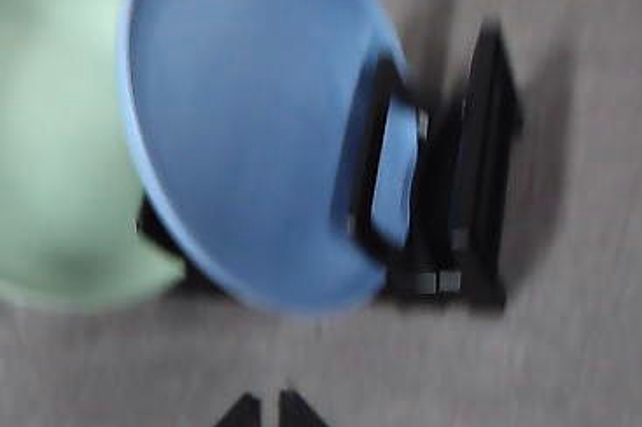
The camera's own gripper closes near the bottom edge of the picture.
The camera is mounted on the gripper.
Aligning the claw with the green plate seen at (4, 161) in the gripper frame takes 14.3 centimeters left and 4.9 centimeters down.
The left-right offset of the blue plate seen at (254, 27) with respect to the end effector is 0.6 centimeters left.
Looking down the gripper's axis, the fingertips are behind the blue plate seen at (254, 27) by 27.9 centimeters.
